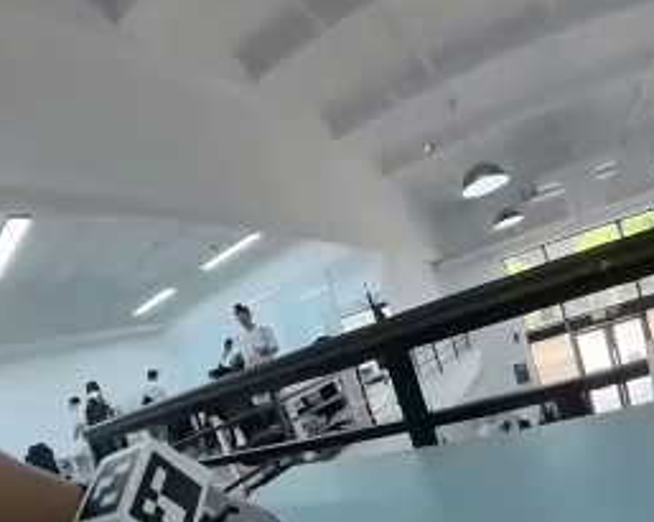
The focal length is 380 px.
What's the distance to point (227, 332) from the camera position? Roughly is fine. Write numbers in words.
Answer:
five hundred fifty-nine centimetres
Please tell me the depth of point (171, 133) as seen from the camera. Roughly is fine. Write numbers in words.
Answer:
two hundred sixty-three centimetres
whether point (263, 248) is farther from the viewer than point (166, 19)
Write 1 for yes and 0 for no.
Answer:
1
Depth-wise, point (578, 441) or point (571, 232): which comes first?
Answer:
point (578, 441)
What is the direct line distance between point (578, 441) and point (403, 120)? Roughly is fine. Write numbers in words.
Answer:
five hundred four centimetres
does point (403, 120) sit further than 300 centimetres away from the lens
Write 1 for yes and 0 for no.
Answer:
1
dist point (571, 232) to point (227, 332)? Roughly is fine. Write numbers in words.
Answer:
five hundred seventy-two centimetres
